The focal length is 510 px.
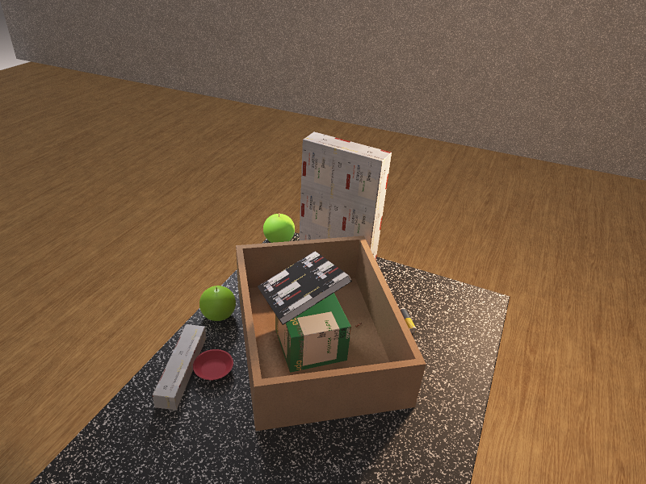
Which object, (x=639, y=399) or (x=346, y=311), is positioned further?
(x=639, y=399)

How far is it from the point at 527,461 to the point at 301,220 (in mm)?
1320

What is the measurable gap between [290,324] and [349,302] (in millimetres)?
243

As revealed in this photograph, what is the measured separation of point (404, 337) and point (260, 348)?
0.995 feet

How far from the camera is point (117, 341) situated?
88.47 inches

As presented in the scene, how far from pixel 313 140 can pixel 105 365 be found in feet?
4.960

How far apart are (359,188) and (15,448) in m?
1.587

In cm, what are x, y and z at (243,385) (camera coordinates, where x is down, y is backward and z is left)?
(27.7, -98.5, 15.3)

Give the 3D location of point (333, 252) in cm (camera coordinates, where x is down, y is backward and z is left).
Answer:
(2.6, -120.8, -2.4)

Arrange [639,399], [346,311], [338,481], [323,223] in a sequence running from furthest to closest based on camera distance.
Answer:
1. [639,399]
2. [323,223]
3. [346,311]
4. [338,481]

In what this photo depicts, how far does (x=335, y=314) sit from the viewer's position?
1.018 metres

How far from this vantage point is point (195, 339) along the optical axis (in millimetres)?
1029

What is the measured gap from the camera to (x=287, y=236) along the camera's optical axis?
4.392 feet

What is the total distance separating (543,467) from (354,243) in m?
1.278

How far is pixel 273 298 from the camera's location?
100.5cm

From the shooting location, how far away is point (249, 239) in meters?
2.939

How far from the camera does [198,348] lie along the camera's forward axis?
40.50 inches

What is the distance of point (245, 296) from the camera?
1.017m

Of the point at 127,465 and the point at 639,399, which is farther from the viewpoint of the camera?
the point at 639,399

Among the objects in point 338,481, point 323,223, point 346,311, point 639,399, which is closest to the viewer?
point 338,481

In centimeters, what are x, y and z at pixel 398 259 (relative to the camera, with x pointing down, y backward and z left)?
(9.7, -286.1, -42.1)

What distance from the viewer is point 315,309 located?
1026 millimetres

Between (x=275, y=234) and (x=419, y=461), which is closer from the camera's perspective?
(x=419, y=461)
